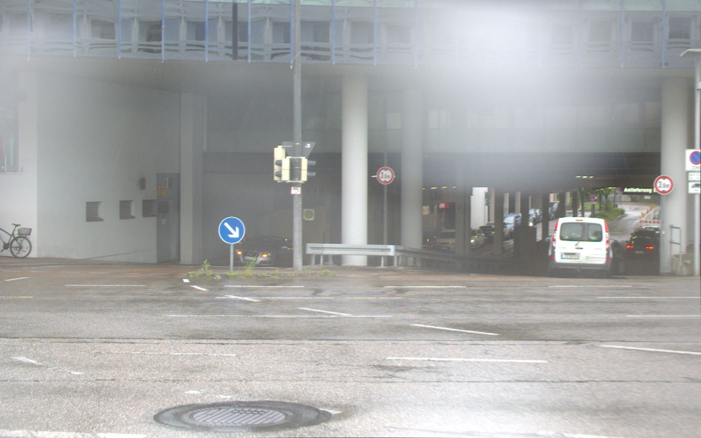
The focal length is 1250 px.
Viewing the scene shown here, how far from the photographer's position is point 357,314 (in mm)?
16396

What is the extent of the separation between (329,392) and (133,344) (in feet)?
13.4

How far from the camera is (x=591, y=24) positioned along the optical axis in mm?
35985

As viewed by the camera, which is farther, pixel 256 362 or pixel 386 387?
pixel 256 362

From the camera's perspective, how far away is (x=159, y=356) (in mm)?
12146

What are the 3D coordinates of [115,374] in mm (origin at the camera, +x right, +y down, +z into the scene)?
(-2015, 1379, 10860)

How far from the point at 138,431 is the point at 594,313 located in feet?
30.8

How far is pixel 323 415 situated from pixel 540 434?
153 cm

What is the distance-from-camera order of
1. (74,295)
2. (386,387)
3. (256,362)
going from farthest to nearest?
1. (74,295)
2. (256,362)
3. (386,387)

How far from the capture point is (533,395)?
31.9ft

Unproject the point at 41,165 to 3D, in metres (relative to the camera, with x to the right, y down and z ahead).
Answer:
(-9.40, -1.48, 38.29)

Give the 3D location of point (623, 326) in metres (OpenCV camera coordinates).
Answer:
(3.30, 1.33, 14.98)

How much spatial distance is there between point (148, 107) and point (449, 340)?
3313cm

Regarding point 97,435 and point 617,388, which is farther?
point 617,388

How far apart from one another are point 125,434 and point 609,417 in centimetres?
330

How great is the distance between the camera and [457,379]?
1058 centimetres

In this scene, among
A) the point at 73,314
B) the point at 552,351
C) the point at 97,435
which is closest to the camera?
the point at 97,435

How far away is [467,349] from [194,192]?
1451 inches

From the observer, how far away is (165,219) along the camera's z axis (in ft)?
152

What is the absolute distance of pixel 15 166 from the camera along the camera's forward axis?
36018 millimetres

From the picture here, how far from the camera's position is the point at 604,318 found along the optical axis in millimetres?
15681

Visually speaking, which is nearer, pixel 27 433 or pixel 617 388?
pixel 27 433

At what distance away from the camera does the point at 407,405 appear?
921cm
